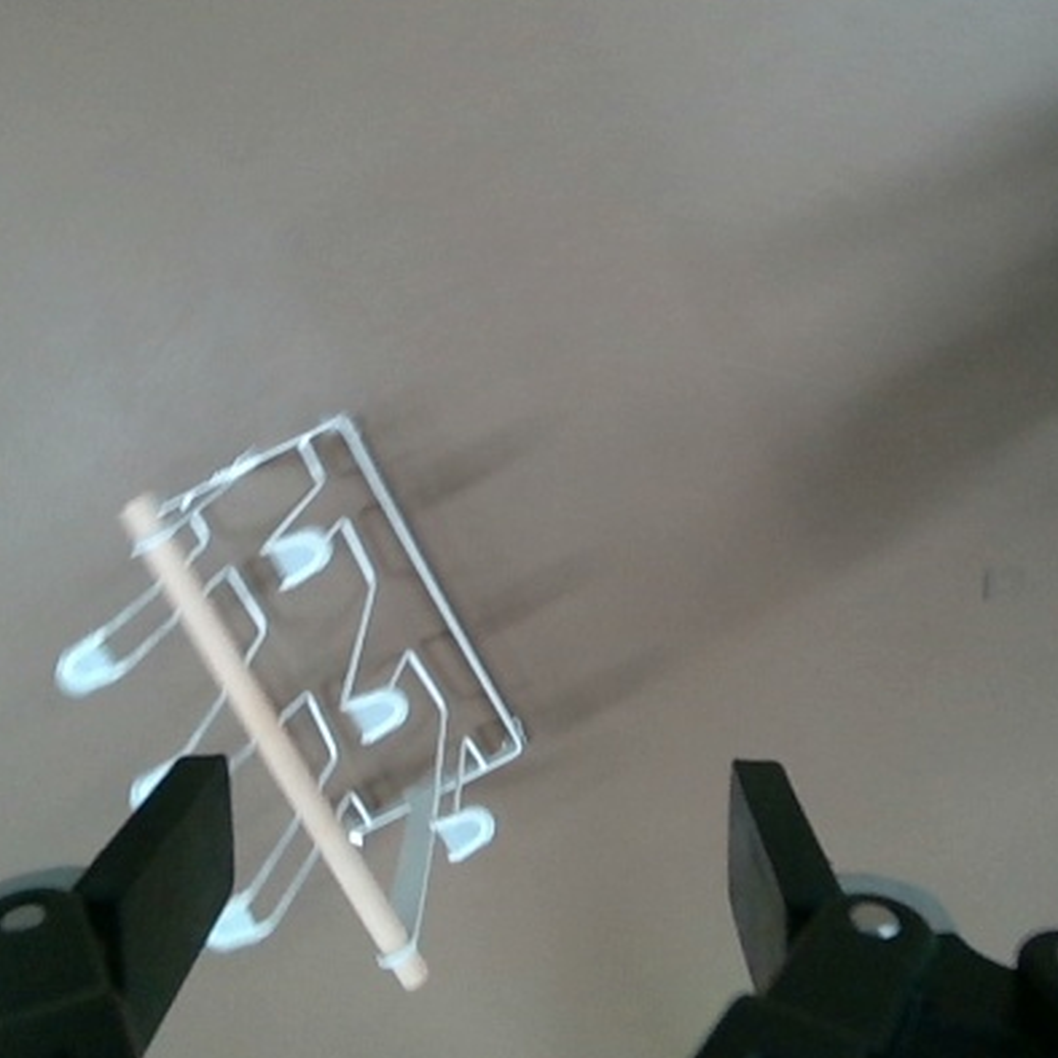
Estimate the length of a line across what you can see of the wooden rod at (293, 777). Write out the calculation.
Physical size ≈ 25.1 cm
Edges: (131, 501), (417, 987)
Apparent size = sqrt((417 - 131)^2 + (987 - 501)^2) = 564 px
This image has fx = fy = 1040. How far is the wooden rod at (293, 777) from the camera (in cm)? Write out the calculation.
Distance from the camera = focal length * physical size / apparent size = 1040 * 25.1 / 564 = 46.3 cm
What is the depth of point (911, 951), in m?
0.11
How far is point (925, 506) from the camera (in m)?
0.62
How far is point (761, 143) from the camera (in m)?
0.59
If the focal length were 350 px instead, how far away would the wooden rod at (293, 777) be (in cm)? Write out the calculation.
Distance from the camera = focal length * physical size / apparent size = 350 * 25.1 / 564 = 15.6 cm
